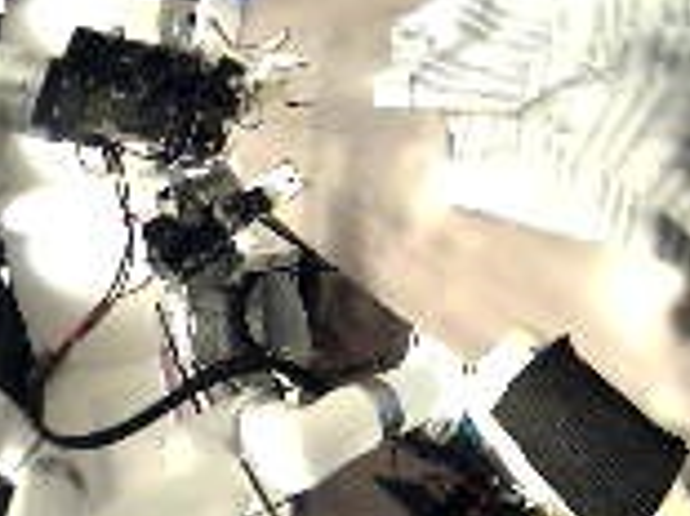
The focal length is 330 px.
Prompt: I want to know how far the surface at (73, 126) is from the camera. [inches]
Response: That's 7.6 in.

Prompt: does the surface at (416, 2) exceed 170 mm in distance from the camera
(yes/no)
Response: Yes.

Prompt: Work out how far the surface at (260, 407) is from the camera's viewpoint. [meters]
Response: Approximately 0.383 m.

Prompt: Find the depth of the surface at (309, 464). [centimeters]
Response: Its depth is about 32.4 cm.

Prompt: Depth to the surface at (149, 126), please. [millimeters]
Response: Roughly 216 mm from the viewpoint.

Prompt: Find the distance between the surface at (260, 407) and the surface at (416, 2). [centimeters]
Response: My estimate is 56.8 cm.

